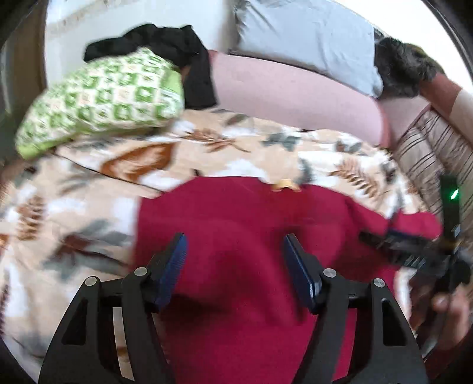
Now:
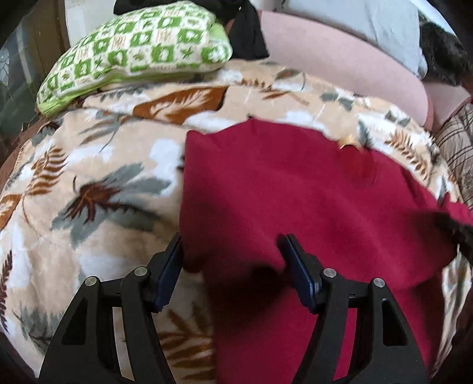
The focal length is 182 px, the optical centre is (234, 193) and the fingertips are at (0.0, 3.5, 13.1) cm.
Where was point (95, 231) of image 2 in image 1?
[77, 273]
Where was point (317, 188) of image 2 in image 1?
[251, 233]
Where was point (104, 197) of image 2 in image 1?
[81, 246]
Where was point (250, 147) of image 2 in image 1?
[190, 206]
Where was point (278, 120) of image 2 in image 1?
[219, 172]
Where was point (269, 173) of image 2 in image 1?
[207, 225]
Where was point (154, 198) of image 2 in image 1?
[119, 248]
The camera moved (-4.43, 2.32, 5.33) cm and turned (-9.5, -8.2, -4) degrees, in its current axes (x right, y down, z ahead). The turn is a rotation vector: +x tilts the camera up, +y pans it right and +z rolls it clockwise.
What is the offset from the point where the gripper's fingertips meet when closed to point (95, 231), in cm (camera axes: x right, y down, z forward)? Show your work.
Match in image 1: (77, 273)
Lens distortion: too large to triangulate
Depth ~ 13.9 cm
Right of the camera ~ -13.7 cm
Down from the camera ~ 3.7 cm
Offset = (right, down, depth) - fingertips = (-13.7, 3.7, 13.9) - (0.0, 3.5, 13.1) = (-13.7, 0.2, 0.8) cm
Would closing now pinch that exact spot? no
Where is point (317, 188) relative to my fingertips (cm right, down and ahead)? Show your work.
Match in image 1: (251, 233)
Lens distortion: too large to triangulate
Depth ~ 16.7 cm
Right of the camera ~ 8.2 cm
Down from the camera ~ -0.5 cm
Offset = (right, down, depth) - fingertips = (8.2, -0.5, 16.7) - (0.0, 3.5, 13.1) = (8.2, -4.0, 3.6) cm
Would closing now pinch that exact spot? no
